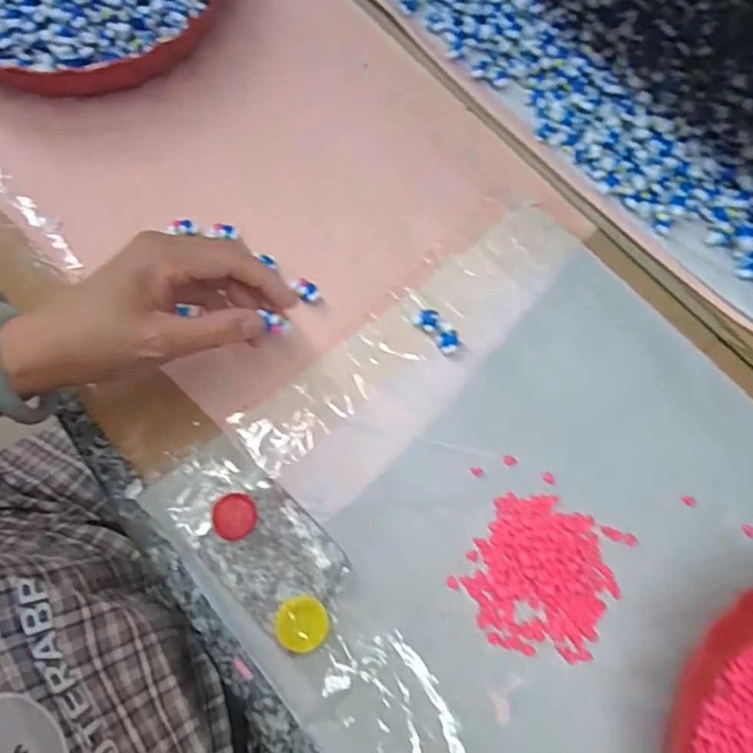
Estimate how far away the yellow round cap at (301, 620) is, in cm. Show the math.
Opposite edges: (301, 594), (301, 654)
Actual size: about 3.4 cm
Size in pixels = 654 - 594 = 60 px
Focal length: about 600 px
Depth = focal length * actual size / size in pixels = 600 * 3.4 / 60 = 34.0 cm
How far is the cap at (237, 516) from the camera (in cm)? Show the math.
Opposite edges: (234, 492), (234, 541)
Actual size: about 2.9 cm
Size in pixels = 541 - 492 = 49 px
Depth = focal length * actual size / size in pixels = 600 * 2.9 / 49 = 35.5 cm
